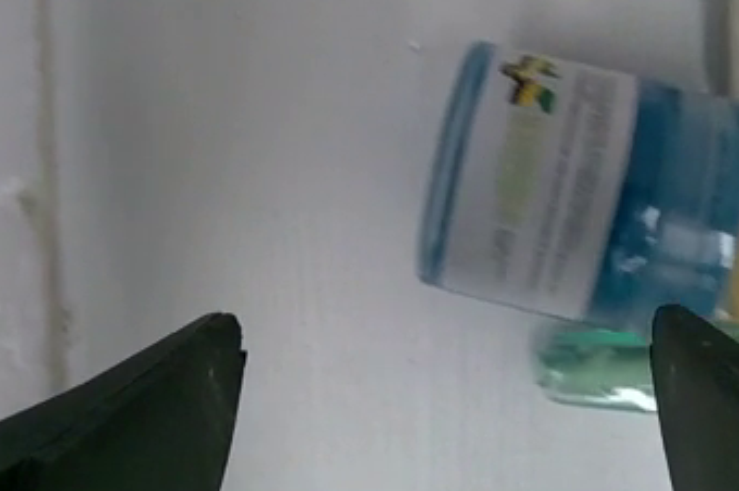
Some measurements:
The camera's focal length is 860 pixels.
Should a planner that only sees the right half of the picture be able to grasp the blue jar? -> yes
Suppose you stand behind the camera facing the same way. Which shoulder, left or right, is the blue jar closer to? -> right
